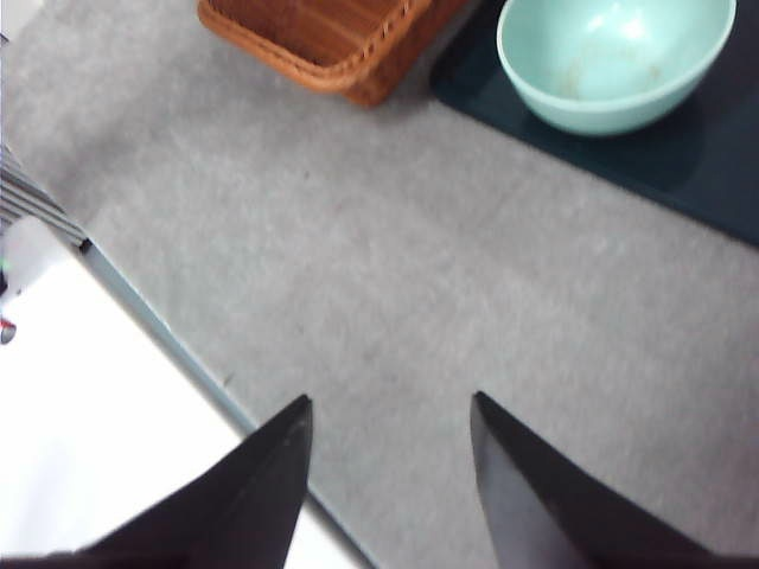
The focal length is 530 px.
where's the dark tray at pixel (694, 160) from the tool tip, lateral vertical and depth
Use m. Return JSON. Count right and up and forward as positive. Answer: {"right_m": 0.172, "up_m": 0.027, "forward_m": 0.204}
Where do I need to move, side to side and up and down, to be pointing at the bowl at pixel (599, 68)? Use m. Return JSON. Use signs: + is right and up. Answer: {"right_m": 0.135, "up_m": 0.076}
